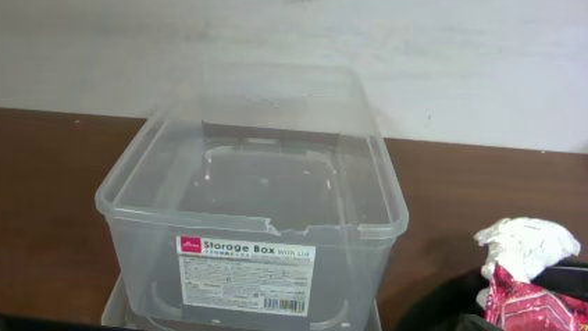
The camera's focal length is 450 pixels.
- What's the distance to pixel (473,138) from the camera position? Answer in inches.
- Around 25.0 inches.
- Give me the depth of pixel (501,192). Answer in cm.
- Roughly 52.7 centimetres.
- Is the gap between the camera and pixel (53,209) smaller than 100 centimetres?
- Yes
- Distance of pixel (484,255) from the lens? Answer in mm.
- Estimated at 422 millimetres.
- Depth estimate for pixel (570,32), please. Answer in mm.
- Roughly 567 millimetres.
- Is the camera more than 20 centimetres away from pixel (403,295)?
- Yes
